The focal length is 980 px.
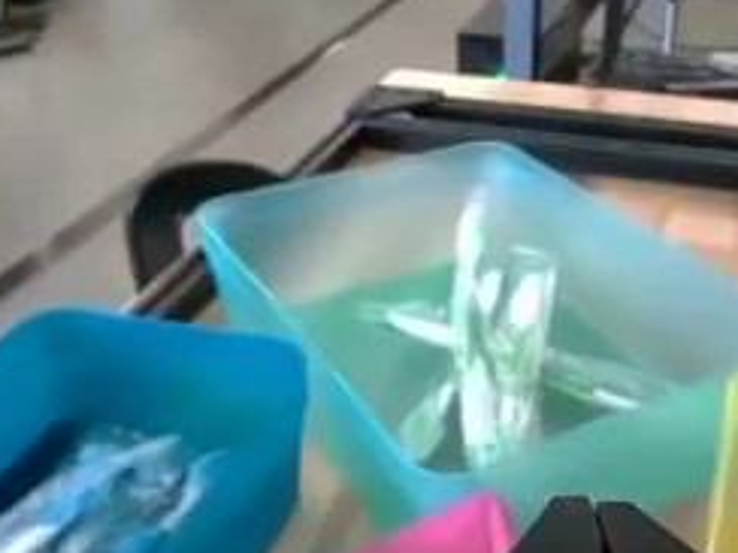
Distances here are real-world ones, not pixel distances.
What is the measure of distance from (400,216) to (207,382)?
0.603 ft

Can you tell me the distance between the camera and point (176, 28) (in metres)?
4.25

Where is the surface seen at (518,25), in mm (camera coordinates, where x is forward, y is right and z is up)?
(1714, 261, 426)

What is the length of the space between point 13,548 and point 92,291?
6.977ft

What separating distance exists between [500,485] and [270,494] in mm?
99

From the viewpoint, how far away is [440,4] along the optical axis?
4414 millimetres

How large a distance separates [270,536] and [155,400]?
0.08 m

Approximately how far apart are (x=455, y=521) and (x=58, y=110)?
134.21 inches

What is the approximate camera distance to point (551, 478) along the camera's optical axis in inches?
13.57

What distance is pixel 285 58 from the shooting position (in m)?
3.88

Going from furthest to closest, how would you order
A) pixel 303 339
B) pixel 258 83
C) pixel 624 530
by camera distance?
pixel 258 83
pixel 303 339
pixel 624 530

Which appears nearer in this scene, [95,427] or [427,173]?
[95,427]

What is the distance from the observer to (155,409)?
0.43 meters

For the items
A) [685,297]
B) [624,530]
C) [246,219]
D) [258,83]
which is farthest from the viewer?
[258,83]

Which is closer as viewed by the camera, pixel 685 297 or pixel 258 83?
pixel 685 297

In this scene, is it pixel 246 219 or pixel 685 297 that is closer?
pixel 685 297

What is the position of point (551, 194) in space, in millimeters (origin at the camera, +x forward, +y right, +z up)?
(535, 101, 44)

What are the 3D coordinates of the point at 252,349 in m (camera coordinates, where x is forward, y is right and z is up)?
(0.405, -0.046, -0.030)

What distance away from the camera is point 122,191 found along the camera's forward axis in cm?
289.6

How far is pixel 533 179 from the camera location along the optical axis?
54.9cm

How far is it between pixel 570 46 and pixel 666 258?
2.02 metres

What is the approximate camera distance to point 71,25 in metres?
4.38

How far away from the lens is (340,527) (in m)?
0.40
